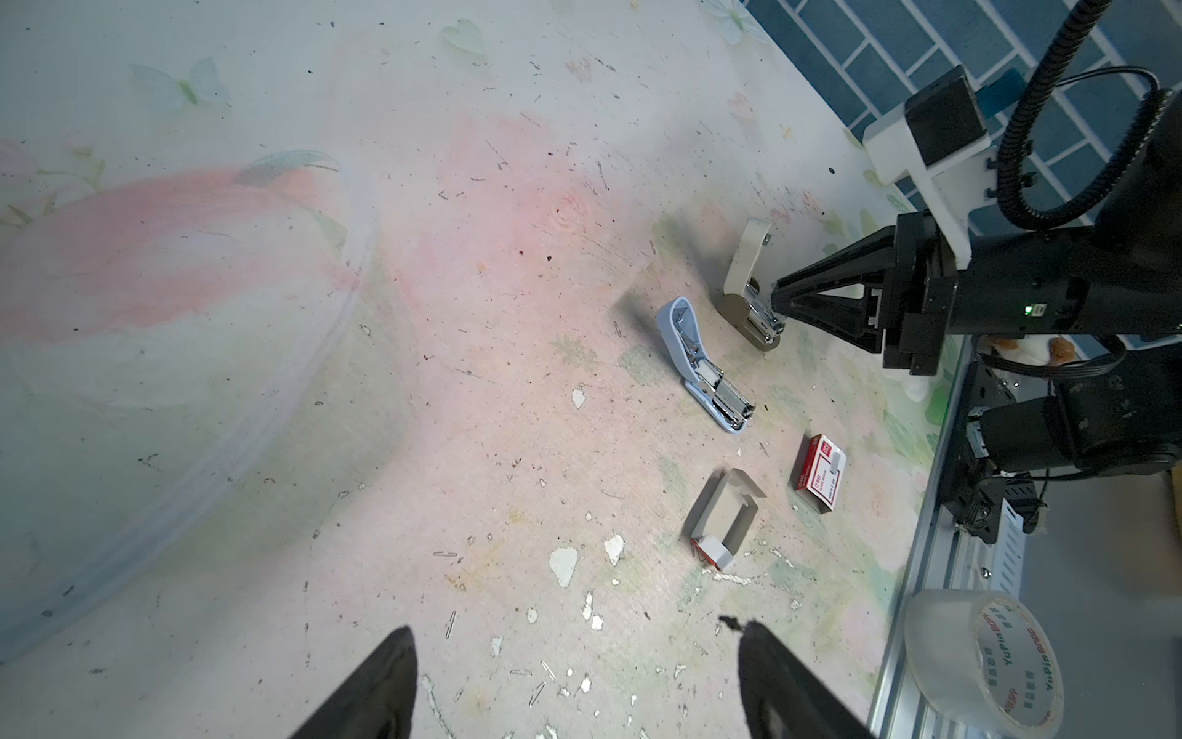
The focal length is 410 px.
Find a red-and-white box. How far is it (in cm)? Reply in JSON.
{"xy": [822, 470], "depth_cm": 33.4}
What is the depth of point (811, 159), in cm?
47.9
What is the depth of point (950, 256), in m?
0.241
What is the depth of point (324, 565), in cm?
20.7
